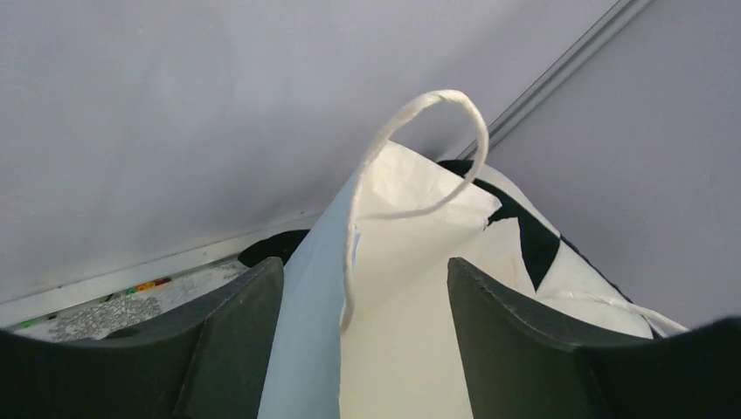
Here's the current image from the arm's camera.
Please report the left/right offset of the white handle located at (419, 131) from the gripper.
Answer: 6.7cm to the right
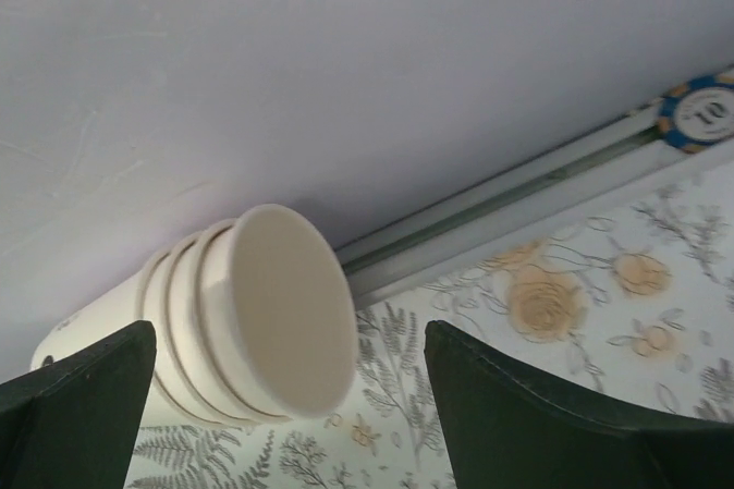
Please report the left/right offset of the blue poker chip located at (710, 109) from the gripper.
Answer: 20.1cm to the right
